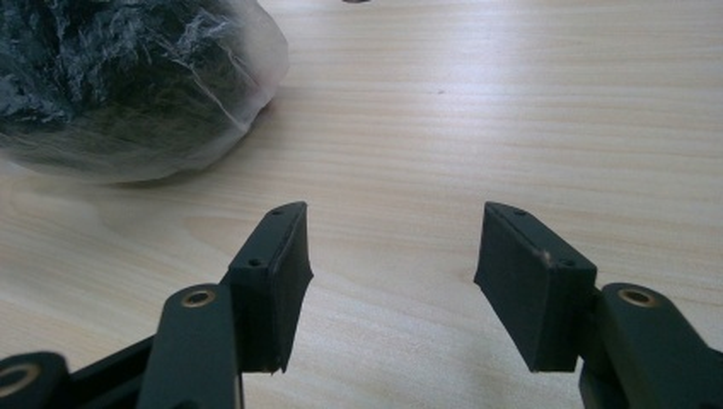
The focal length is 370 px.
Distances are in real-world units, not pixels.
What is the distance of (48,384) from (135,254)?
0.543ft

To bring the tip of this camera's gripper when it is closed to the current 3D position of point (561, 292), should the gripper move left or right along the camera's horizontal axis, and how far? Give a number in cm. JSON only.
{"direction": "right", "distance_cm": 2.9}

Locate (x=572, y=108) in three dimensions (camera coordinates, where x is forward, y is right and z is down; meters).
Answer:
(0.195, 0.111, -0.051)

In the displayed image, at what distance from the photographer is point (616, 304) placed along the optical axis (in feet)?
0.21

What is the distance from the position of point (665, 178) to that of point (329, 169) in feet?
0.51

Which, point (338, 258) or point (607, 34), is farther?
point (607, 34)

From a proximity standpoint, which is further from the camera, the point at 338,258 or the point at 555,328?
the point at 338,258

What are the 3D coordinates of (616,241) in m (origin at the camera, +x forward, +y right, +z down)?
(0.148, 0.103, 0.015)

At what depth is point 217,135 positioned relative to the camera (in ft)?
0.64

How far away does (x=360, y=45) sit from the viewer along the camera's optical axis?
0.28m

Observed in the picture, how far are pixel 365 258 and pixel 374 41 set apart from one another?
0.18 meters

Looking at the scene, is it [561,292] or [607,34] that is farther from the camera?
[607,34]

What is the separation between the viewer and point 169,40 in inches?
6.28

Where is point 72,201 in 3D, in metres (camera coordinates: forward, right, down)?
(0.234, -0.183, -0.002)

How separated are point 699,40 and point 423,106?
15.6cm

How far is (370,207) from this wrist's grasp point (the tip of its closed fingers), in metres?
0.07

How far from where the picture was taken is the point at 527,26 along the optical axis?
247mm

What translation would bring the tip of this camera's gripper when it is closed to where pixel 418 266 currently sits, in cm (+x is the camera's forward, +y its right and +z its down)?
(4.7, 1.6, 2.0)

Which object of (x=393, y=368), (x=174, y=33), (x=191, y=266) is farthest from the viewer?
(x=191, y=266)

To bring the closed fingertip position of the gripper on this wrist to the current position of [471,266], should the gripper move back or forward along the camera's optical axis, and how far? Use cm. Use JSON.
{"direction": "forward", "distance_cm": 4.2}

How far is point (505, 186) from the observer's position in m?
0.17

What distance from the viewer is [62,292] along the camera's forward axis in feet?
0.63

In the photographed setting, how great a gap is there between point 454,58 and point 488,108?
55mm

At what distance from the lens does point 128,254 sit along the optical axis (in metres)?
0.20

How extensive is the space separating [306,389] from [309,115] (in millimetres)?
161

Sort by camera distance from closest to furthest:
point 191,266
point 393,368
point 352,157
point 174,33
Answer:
point 393,368 < point 174,33 < point 191,266 < point 352,157

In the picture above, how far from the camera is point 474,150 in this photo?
0.19 meters
